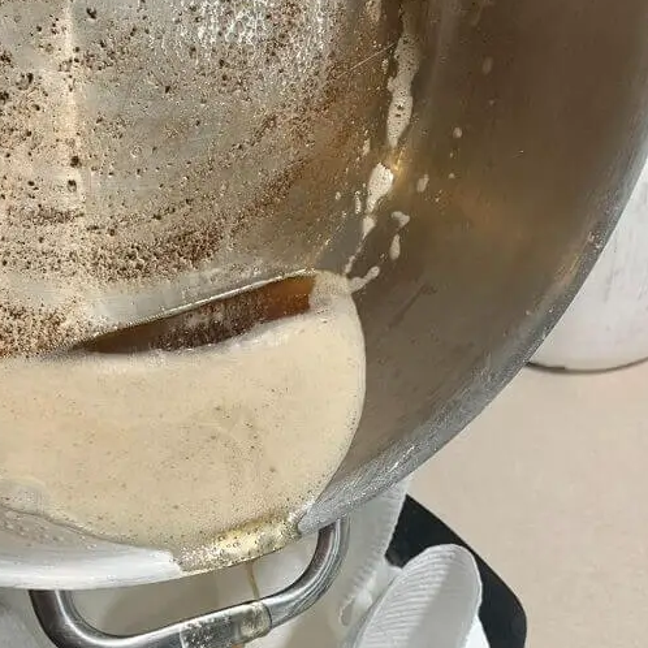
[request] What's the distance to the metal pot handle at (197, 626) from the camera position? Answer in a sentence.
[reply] The z-distance from the camera to the metal pot handle at (197, 626) is 54.9 centimeters.
